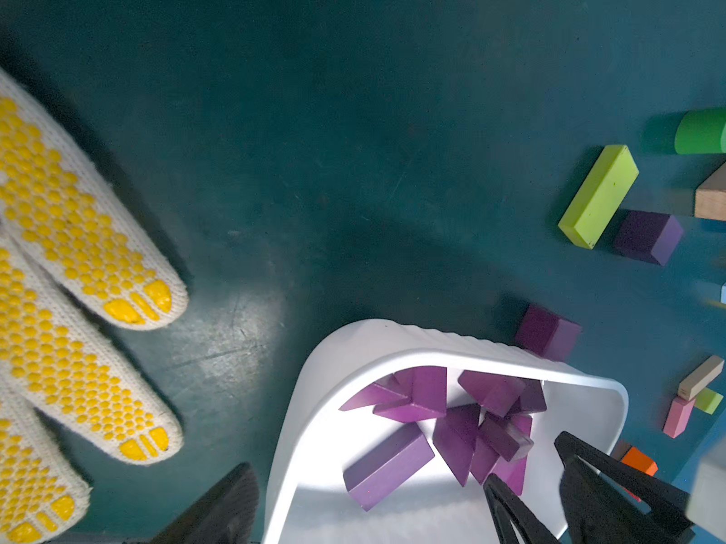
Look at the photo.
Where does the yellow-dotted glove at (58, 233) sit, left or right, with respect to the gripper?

left

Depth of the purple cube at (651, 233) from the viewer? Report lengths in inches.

9.1

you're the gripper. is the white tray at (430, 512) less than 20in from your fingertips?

yes

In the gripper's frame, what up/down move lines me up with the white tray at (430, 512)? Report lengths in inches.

down: 6.9

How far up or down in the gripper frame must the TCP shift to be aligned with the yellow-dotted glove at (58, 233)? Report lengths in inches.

up: 2.3

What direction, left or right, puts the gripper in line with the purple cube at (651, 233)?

right

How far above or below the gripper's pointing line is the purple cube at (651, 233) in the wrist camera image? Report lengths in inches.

up: 0.9

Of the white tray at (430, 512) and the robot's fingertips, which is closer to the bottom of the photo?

the white tray at (430, 512)

